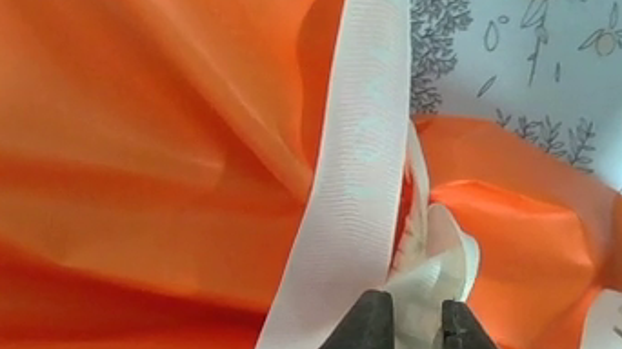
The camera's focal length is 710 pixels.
The approach depth from the fingertips to the ribbon at (353, 131) is about 2.3 centimetres.
The ribbon at (353, 131) lies to the gripper's left.
